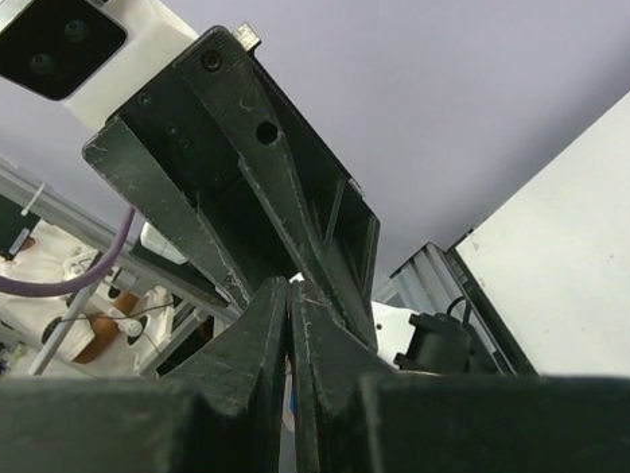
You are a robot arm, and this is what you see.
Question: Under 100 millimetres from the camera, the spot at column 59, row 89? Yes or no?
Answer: no

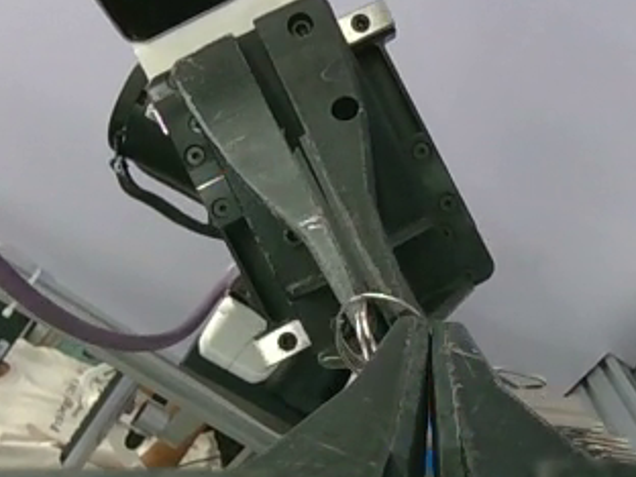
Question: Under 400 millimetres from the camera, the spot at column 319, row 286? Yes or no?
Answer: yes

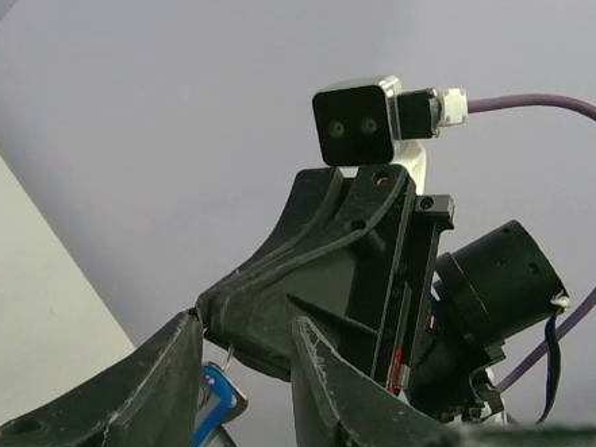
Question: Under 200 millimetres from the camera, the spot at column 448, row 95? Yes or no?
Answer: no

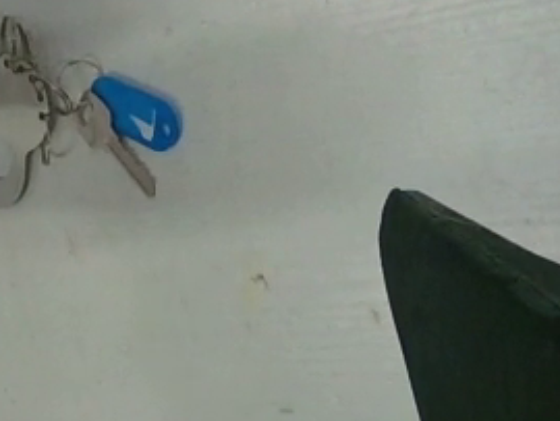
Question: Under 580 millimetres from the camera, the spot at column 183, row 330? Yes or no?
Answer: yes

